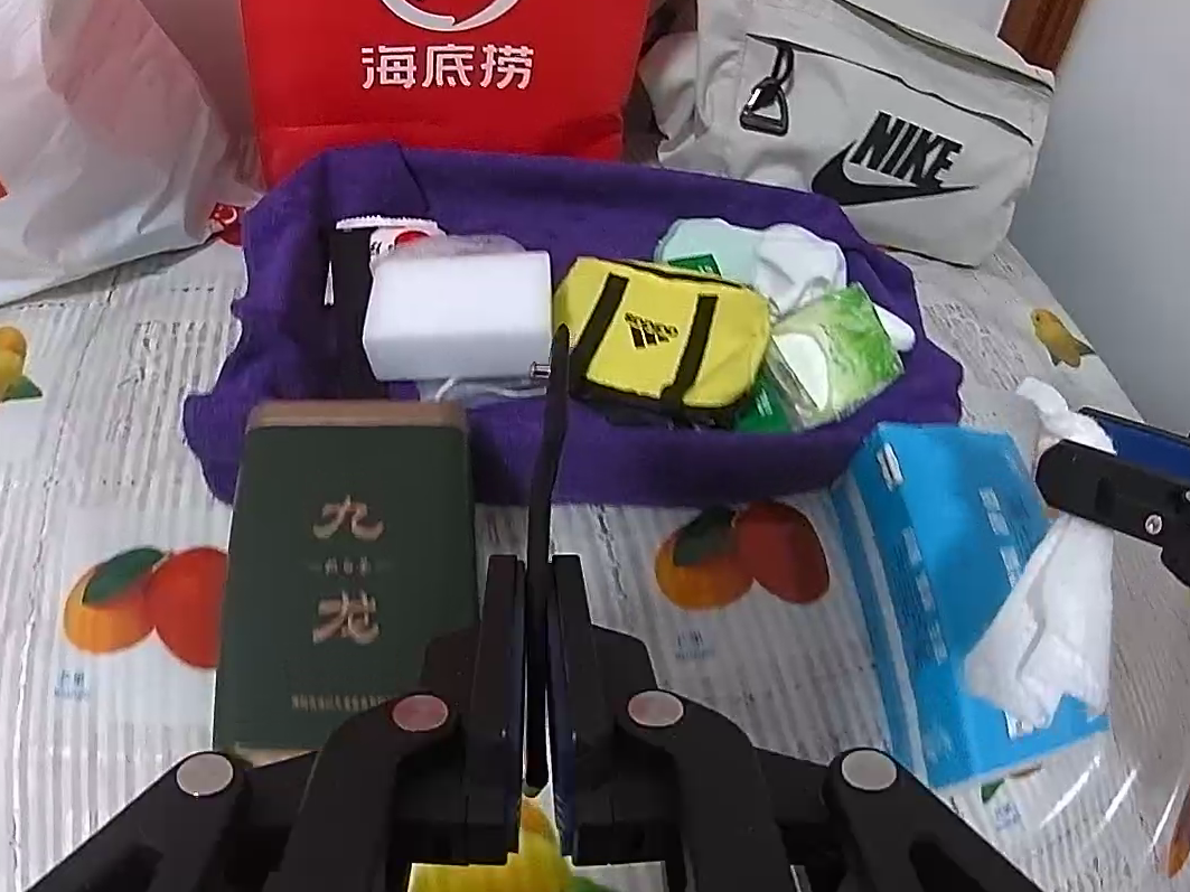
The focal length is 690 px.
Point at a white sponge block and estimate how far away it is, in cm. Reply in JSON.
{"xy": [442, 317], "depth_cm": 28.4}
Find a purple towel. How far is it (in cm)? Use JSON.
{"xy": [561, 206], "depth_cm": 40.6}
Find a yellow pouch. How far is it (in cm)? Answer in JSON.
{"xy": [673, 343], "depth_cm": 31.4}
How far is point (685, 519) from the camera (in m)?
0.290
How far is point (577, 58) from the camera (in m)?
0.354
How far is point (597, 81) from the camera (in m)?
0.367
